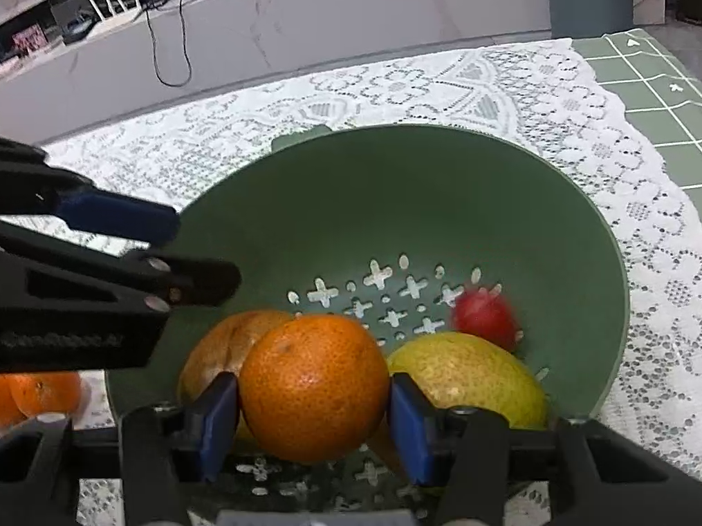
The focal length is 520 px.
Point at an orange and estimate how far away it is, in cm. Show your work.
Position in the image: (313, 382)
Endpoints: (247, 421), (383, 357)
Span in pixels = sqrt((383 - 247)^2 + (421 - 357)^2) = 150 px
Physical span: about 4.1 cm
Depth = focal length * physical span / span in pixels = 520 * 4.1 / 150 = 14.2 cm
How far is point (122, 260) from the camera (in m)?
0.149
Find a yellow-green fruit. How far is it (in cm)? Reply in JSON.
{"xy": [459, 370], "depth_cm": 16.7}
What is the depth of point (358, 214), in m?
0.275
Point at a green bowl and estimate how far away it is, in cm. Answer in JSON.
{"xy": [375, 226], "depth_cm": 27.8}
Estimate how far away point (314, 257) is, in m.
0.285
